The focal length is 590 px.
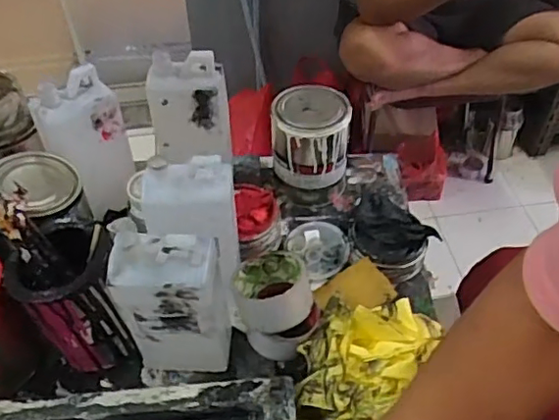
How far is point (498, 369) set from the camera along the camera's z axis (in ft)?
1.327

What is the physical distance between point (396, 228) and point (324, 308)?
0.157 metres

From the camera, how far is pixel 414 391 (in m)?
0.421

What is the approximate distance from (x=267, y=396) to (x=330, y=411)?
76 mm

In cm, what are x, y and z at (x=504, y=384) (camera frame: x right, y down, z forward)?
(15.2, 11.8, 40.3)

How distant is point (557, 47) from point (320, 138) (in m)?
1.138

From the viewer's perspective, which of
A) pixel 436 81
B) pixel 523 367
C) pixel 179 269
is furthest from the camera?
pixel 436 81

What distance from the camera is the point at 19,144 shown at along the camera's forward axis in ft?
2.507

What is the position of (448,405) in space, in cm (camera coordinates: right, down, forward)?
(11.6, 13.4, 40.6)

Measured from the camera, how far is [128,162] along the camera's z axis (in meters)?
0.813

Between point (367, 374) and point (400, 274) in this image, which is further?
point (400, 274)

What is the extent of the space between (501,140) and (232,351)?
167.9 cm

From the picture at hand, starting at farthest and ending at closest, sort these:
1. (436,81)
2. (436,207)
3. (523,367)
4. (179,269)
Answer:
1. (436,207)
2. (436,81)
3. (179,269)
4. (523,367)

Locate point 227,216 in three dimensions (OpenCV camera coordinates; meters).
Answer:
(-0.057, 0.007, 0.641)

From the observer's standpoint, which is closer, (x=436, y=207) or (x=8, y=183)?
(x=8, y=183)

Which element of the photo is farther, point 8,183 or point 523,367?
point 8,183

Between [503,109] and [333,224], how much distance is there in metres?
1.458

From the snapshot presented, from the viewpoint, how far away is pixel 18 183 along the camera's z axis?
682 mm

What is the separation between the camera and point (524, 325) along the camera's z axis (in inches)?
15.96

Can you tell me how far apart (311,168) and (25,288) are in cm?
40.4

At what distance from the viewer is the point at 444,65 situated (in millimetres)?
1597

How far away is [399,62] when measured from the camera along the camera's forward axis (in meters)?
1.531

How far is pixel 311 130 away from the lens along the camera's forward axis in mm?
788
